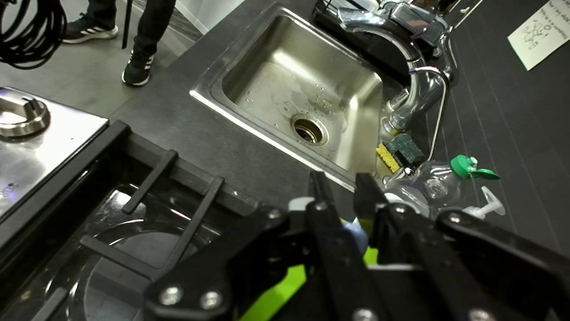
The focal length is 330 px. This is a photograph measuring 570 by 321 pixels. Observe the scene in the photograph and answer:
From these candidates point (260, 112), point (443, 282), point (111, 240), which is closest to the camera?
point (443, 282)

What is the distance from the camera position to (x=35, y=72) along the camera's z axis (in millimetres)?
1449

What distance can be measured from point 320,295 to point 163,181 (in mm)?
322

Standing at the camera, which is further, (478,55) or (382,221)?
(478,55)

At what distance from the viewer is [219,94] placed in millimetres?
585

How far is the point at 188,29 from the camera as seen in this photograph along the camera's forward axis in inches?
81.43

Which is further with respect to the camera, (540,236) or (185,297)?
(540,236)

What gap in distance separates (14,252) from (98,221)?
0.282ft

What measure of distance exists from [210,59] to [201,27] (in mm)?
1526

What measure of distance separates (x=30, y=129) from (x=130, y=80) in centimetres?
144.6

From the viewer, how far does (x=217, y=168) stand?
488mm

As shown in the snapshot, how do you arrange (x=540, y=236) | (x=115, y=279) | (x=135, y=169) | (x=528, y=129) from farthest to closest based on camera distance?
(x=528, y=129) → (x=540, y=236) → (x=135, y=169) → (x=115, y=279)

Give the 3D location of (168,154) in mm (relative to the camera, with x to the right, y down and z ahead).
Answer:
(-124, -7, 349)

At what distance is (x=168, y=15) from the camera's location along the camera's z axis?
5.270ft

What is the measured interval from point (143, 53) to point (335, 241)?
1.810 m

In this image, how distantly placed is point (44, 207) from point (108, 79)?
155.9 cm

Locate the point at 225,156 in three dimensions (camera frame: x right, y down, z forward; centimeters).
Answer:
(-9.4, -0.6, 50.8)

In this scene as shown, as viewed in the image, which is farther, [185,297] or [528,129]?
[528,129]

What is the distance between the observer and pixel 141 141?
0.359 meters

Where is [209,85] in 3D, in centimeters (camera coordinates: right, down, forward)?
(-13.7, -13.5, 58.8)

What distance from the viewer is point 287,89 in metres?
0.927

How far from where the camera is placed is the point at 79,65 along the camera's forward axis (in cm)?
158.1

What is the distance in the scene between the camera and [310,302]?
8.3 cm
